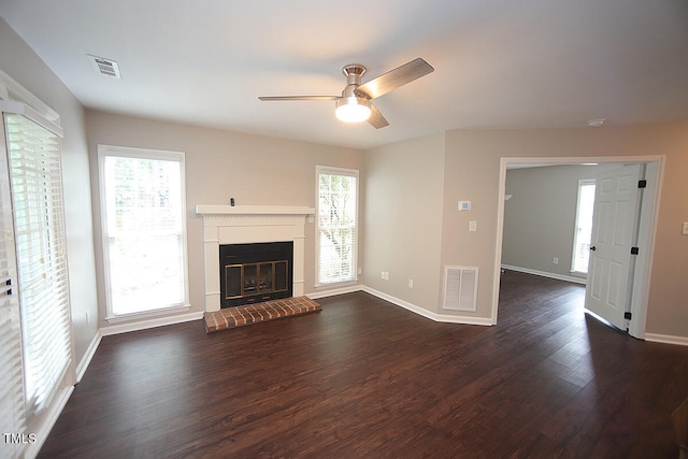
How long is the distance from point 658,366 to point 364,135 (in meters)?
4.01

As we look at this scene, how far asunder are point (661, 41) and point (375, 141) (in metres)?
2.98

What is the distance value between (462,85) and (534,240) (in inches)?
222

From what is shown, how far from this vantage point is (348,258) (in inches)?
194

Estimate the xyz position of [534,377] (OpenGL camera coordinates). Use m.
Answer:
(1.72, -1.33, -2.50)

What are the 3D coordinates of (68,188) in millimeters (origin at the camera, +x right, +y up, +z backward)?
(-2293, 340, -2312)

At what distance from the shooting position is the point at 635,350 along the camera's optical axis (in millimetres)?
2994

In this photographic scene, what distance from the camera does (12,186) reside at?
1528 millimetres

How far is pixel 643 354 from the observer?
2.93 metres

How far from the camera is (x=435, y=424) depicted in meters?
1.96

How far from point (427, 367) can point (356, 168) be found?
10.7ft

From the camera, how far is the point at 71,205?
2365 mm

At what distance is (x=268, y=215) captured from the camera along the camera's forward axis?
4.04 metres

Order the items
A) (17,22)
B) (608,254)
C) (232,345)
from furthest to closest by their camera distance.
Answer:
(608,254)
(232,345)
(17,22)

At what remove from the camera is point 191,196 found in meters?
3.53

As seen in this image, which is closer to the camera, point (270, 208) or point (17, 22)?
point (17, 22)

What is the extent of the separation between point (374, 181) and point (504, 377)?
3237 millimetres

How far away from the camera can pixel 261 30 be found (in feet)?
5.19

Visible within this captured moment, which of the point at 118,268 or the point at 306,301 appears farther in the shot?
the point at 306,301

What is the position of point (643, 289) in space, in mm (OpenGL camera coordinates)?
(3463, -696, -3217)

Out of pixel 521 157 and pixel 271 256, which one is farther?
pixel 271 256

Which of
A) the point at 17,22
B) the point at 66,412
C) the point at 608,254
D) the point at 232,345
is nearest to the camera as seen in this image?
the point at 17,22

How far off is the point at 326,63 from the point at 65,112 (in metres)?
2.24
